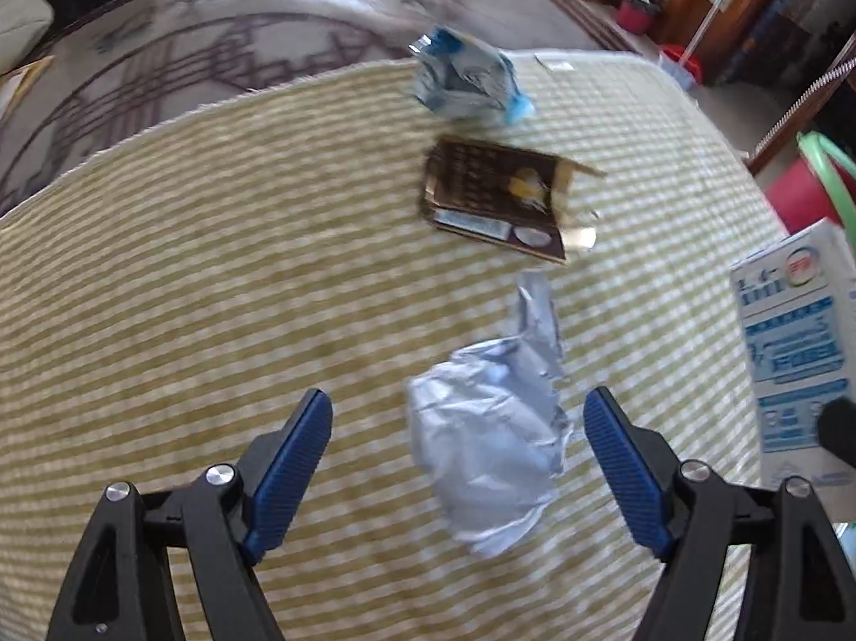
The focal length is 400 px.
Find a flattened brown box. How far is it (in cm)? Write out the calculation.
Position in the image: (501, 202)
Endpoints: (423, 170), (567, 212)
Apparent size = sqrt((567 - 423)^2 + (212 - 170)^2) = 150 px
Real size: about 7.5 cm
Depth = focal length * real size / apparent size = 400 * 7.5 / 150 = 20.0 cm
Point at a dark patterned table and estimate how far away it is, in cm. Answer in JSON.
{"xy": [219, 41], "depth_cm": 23.4}
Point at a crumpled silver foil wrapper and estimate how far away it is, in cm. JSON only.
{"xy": [495, 432], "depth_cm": 12.2}
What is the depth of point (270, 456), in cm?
7.8
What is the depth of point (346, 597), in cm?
12.0
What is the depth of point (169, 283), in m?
0.16
